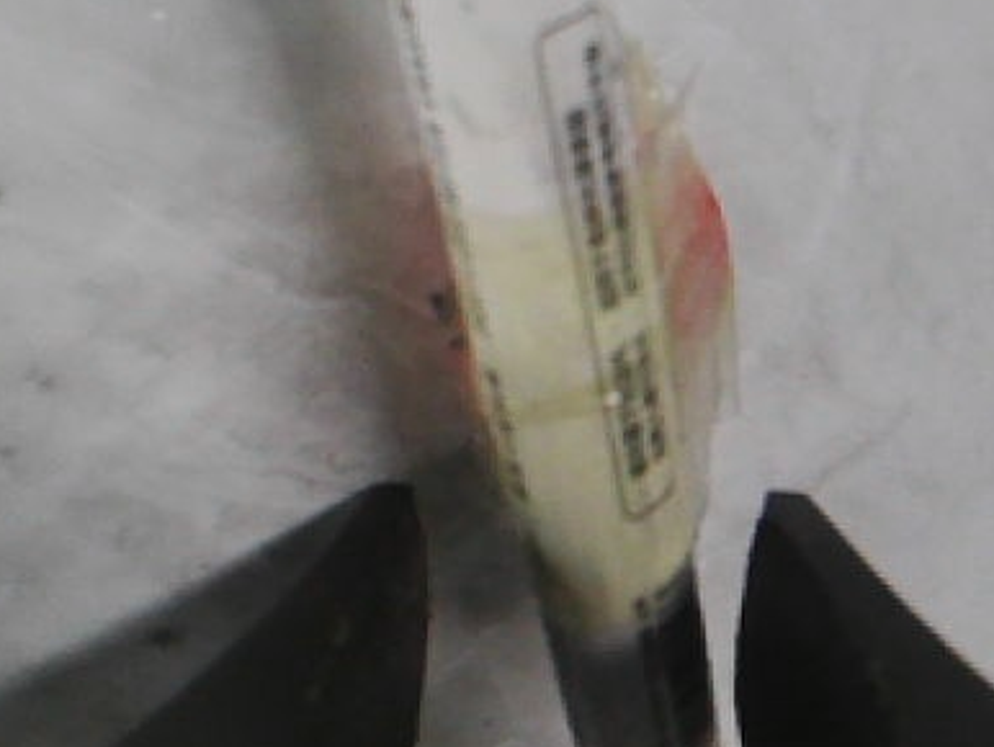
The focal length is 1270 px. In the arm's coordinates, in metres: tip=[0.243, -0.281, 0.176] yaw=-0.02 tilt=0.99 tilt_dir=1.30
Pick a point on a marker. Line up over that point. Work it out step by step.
Marker: pixel (531, 166)
Where the gripper would land: (579, 577)
Error right in the picture ≈ -0.019 m
Error up in the picture ≈ 0.017 m
Picture right, in the arm's axes = (cos(yaw), sin(yaw)) = (cos(-0.02), sin(-0.02)) = (1.000, -0.020)
Picture up, in the arm's axes = (-sin(yaw), cos(yaw)) = (0.020, 1.000)
Move = error right × picture right + error up × picture up = -0.019 × (1.000, -0.020) + 0.017 × (0.020, 1.000) = (-0.019, 0.017) m
Goal = tip + move = (0.243, -0.281) + (-0.019, 0.017) = (0.224, -0.264) m
Length of the move = √((-0.019)² + 0.017²) = 0.025 m
Lined up before the move (within 0.02 m)? 0.025 ≥ 0.02, so no
